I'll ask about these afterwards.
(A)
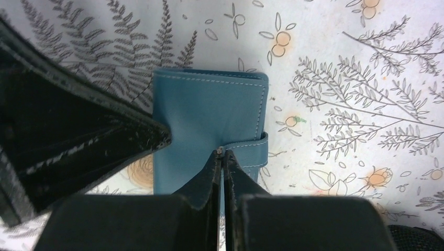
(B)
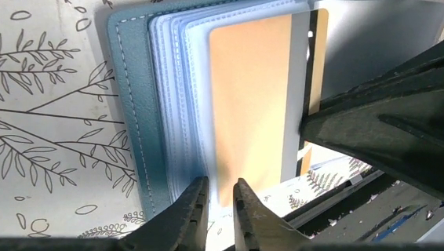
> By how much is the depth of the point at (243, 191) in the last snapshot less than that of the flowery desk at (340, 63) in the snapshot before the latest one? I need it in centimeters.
3.4
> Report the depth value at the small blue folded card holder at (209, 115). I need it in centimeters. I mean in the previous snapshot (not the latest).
14.8
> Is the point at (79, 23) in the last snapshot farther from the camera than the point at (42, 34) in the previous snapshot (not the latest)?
no
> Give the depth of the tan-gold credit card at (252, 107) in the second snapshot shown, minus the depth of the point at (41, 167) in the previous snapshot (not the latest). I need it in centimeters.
4.5
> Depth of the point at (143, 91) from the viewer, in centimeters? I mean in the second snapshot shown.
11.9
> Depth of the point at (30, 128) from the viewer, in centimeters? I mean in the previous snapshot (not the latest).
9.3
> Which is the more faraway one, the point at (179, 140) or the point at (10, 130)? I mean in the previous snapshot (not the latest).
point at (179, 140)
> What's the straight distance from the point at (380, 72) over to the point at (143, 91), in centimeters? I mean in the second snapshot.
12.7
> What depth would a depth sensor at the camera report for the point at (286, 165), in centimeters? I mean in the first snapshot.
17.8
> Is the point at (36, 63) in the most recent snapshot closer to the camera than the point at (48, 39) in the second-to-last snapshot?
yes
